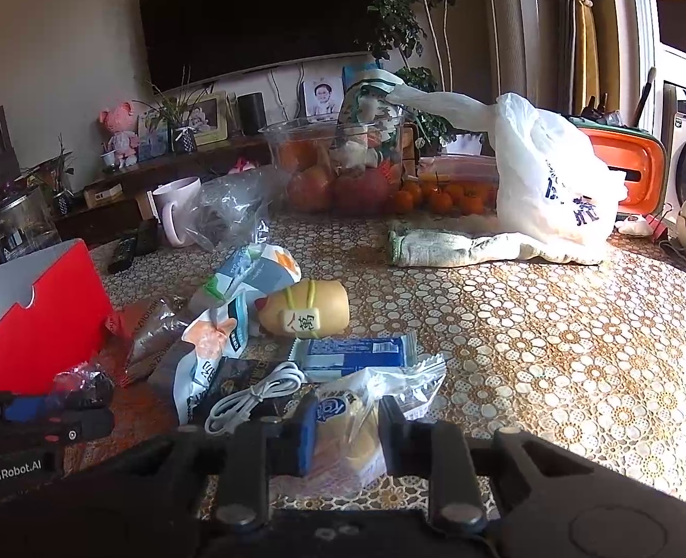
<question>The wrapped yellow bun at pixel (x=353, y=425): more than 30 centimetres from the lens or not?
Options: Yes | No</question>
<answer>No</answer>
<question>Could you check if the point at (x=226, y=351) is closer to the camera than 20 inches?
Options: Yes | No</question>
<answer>Yes</answer>
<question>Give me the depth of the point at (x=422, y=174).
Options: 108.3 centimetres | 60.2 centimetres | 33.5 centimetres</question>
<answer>60.2 centimetres</answer>
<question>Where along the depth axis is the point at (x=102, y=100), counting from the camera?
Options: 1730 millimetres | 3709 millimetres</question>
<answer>1730 millimetres</answer>
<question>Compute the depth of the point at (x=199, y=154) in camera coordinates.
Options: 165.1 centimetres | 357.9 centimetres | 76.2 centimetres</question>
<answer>165.1 centimetres</answer>
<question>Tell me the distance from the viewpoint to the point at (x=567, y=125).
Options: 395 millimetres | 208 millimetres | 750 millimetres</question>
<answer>395 millimetres</answer>
